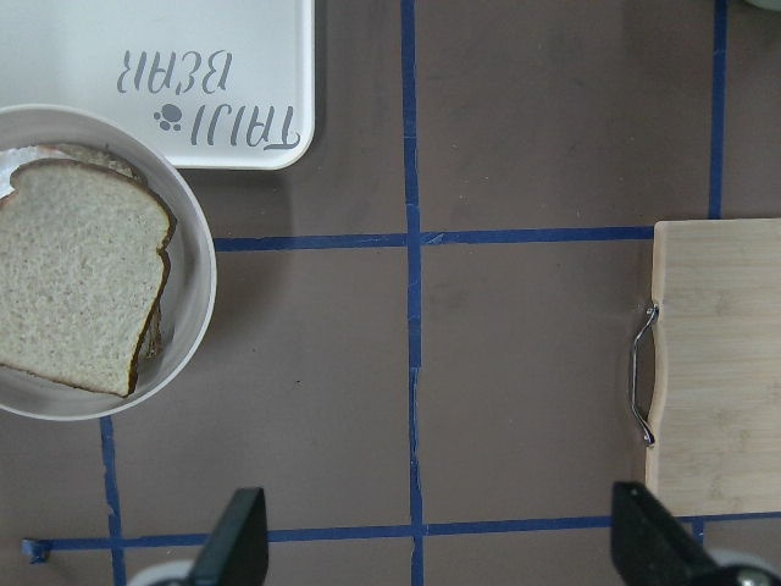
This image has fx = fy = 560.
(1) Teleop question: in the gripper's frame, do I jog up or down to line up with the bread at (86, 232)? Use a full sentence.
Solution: For pointing at the bread at (86, 232), the required vertical shift in the tool frame is up.
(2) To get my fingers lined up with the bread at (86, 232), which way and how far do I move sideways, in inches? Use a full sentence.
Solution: Centering the tool tip on the bread at (86, 232) calls for a sideways translation of 7.7 inches to the left.
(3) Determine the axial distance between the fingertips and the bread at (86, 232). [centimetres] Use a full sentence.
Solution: In the pointing direction, the distance still to close between the jaws and the bread at (86, 232) is 18.5 centimetres.
